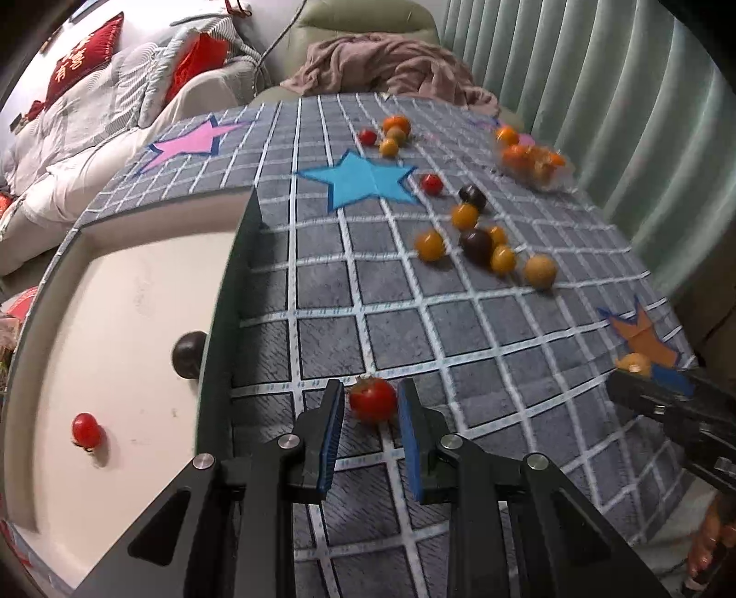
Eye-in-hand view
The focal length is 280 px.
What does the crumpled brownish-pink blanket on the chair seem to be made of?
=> Soft fabric.
How far does the camera sit from the tray at [226, 295] (meters)? Answer in JSON.
=> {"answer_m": 0.132}
How much distance lies between the tray at [226, 295] and the red cherry tomato at [373, 399], point to point (meters)? Answer in JSON.
=> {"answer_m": 0.089}
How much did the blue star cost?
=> The photo can't show its price.
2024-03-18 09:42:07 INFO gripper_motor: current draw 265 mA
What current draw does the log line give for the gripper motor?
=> 265 mA.
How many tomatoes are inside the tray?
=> There are two tomatoes in the tray.
